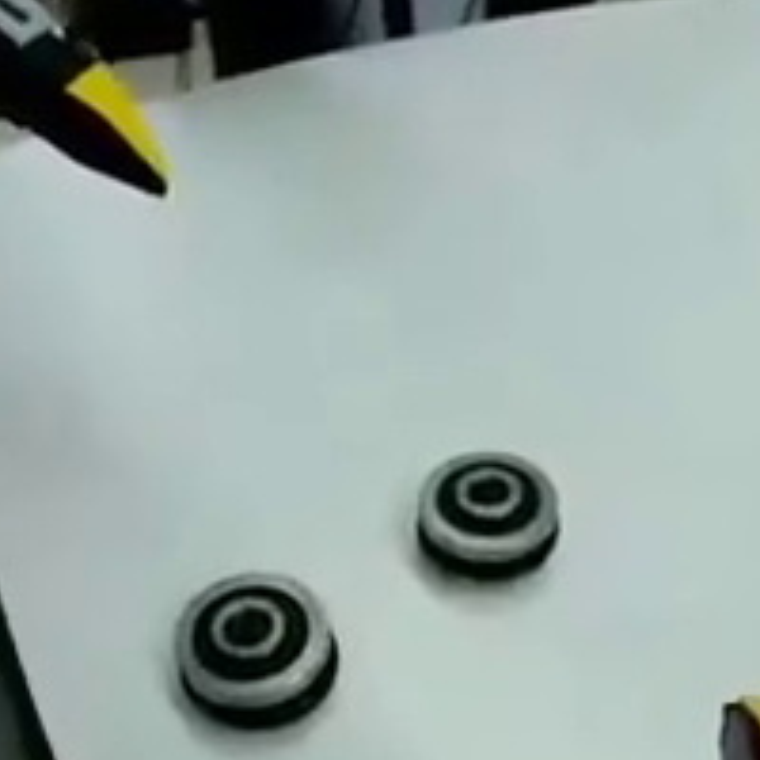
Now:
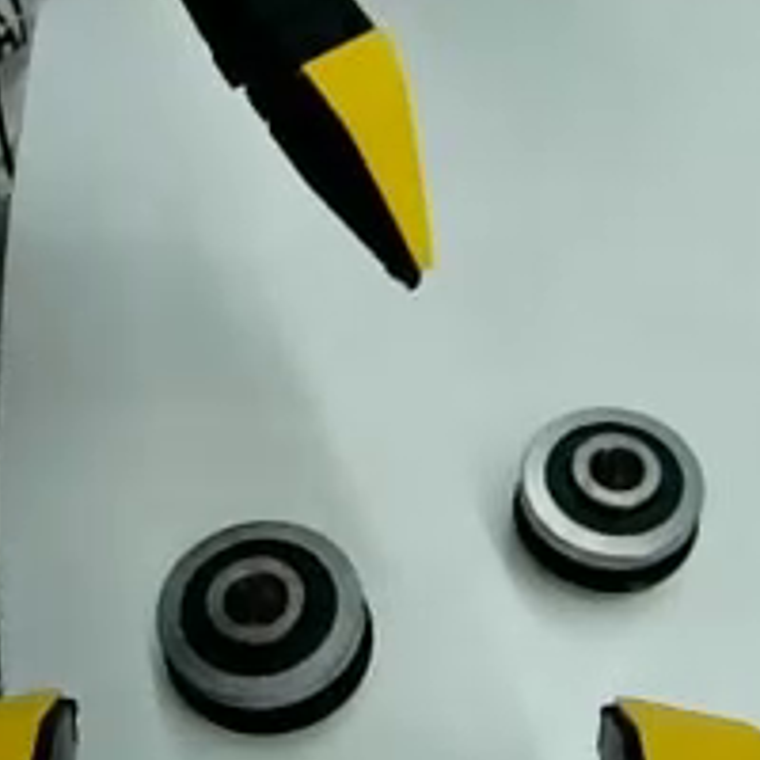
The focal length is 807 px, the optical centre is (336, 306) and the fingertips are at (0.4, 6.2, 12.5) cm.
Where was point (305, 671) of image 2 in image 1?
[292, 674]
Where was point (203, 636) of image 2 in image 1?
[211, 656]
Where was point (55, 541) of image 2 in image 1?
[60, 616]
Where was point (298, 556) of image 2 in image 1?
[274, 594]
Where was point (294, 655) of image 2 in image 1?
[282, 663]
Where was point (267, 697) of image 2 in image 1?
[265, 696]
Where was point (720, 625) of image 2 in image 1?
[592, 597]
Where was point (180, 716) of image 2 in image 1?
[195, 720]
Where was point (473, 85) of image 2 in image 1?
[312, 215]
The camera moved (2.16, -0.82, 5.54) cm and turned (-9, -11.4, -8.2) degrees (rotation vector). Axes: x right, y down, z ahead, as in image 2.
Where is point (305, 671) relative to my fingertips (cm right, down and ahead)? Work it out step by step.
Same point in image 1: (292, 674)
Lens distortion: large, but it mostly cancels out here
Without the rotation = (292, 674) rotated by (9, 11.4, 8.2) degrees = (410, 533)
Parallax in y = 533 - 671 = -138 px
Pixels from centre = 533 - 306 = 227 px
Depth = (focal length · move down - pixels from centre · move ahead) / parallax = (807 · (-0.82) - 227 · 5.54) / (-138) = (-661.74 - 1257.58) / (-138) = -1919.32 / (-138) = 13.9 cm
Right of the camera ≈ -0.6 cm
Down from the camera ≈ 6.8 cm
Offset = (right, down, depth) - fingertips = (-0.6, 6.8, 13.9) - (0.4, 6.2, 12.5) = (-1.0, 0.6, 1.4) cm
Between the fingers? maybe
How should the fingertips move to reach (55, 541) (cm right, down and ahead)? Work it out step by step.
Same point in image 1: (60, 616)
Lens distortion: too large to triangulate
Depth by eye ≈ 18.5 cm
Right of the camera ≈ -6.9 cm
Down from the camera ≈ 5.8 cm
Offset = (right, down, depth) - fingertips = (-6.9, 5.8, 18.5) - (0.4, 6.2, 12.5) = (-7.3, -0.4, 6.0) cm
Between the fingers? no
